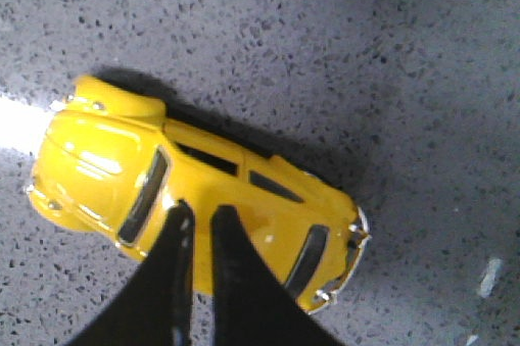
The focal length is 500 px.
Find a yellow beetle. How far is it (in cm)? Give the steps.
Position in the image: (116, 162)
Opposite edges: (46, 132), (350, 275)
Apparent span = sqrt((350 - 46)^2 + (275 - 132)^2) = 336 px
Physical span: about 10.2 cm
Depth = focal length * physical span / apparent span = 500 * 10.2 / 336 = 15.2 cm
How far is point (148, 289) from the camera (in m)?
0.079
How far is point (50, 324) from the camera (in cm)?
17.6
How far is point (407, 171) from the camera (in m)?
0.174
